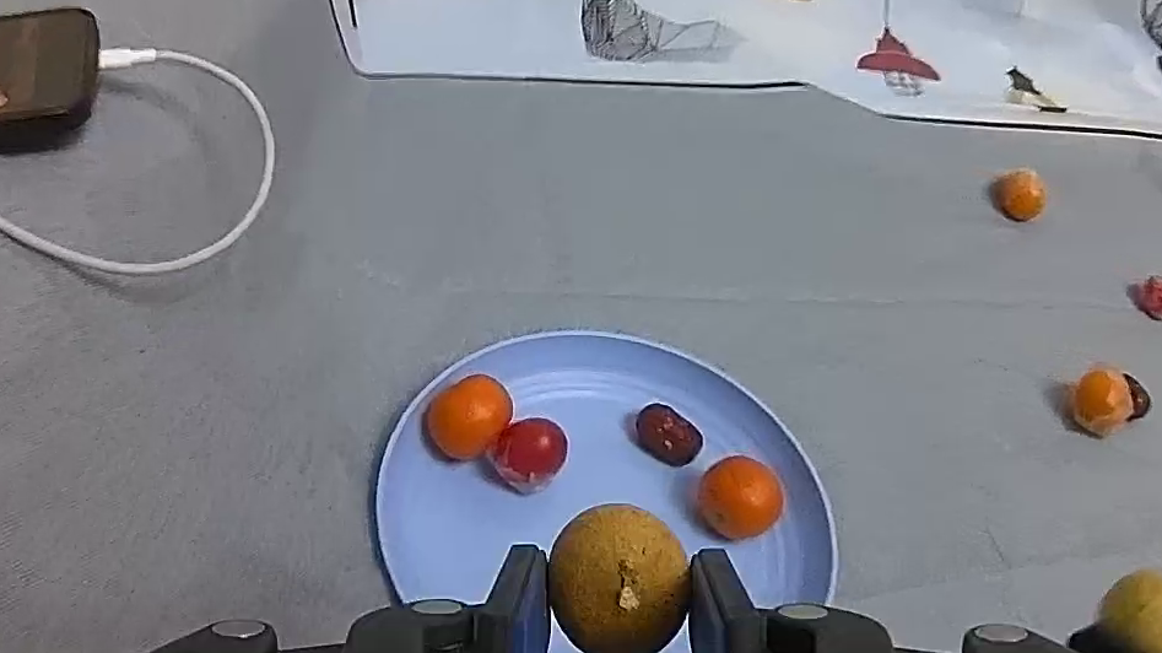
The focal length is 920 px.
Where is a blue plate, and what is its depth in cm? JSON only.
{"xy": [455, 573], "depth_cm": 35.8}
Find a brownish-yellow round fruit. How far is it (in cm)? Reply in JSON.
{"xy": [621, 598], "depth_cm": 12.8}
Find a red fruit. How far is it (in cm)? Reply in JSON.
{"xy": [529, 451], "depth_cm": 38.2}
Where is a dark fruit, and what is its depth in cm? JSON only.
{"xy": [1140, 399], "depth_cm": 51.0}
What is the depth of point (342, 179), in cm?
48.9
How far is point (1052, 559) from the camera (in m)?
0.43
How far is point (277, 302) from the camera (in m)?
0.38
